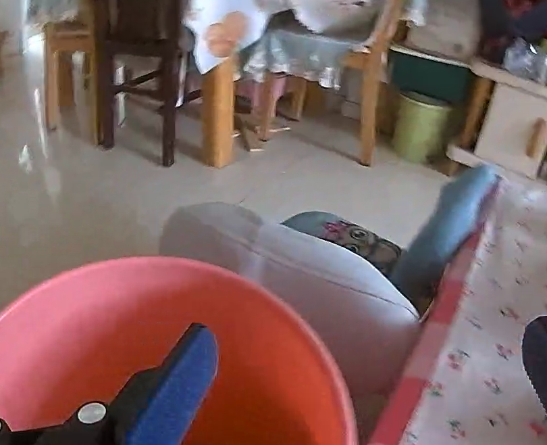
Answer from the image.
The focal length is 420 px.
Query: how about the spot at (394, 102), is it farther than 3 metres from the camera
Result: No.
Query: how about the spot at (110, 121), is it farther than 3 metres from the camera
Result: No.
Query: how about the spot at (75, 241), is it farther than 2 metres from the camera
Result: No.
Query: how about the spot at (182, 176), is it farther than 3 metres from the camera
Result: No.
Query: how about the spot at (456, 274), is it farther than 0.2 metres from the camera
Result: Yes.
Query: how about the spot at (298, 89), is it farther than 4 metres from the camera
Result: No.
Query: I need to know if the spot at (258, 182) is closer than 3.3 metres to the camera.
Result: Yes.
